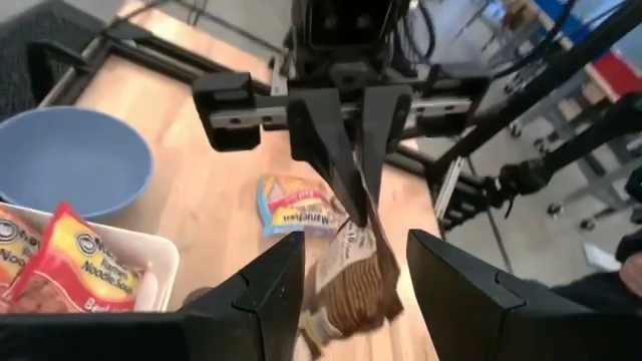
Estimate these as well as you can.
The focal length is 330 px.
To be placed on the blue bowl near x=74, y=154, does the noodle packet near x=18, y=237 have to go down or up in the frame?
Up
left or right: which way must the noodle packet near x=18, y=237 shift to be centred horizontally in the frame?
Right
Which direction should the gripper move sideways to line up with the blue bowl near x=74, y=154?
Left
